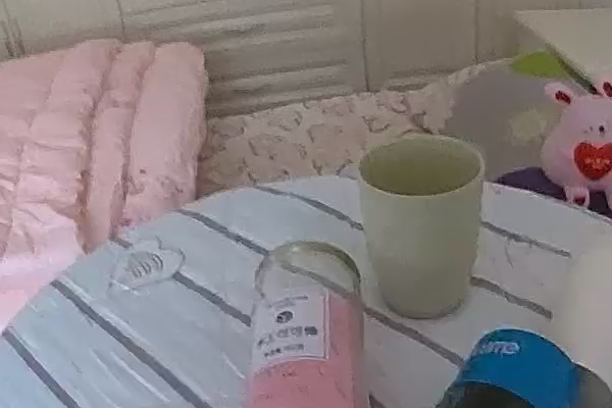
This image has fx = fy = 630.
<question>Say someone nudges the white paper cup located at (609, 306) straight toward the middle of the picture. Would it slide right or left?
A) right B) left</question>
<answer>B</answer>
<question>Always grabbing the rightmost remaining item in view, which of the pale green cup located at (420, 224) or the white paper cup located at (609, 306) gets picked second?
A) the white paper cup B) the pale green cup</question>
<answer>B</answer>
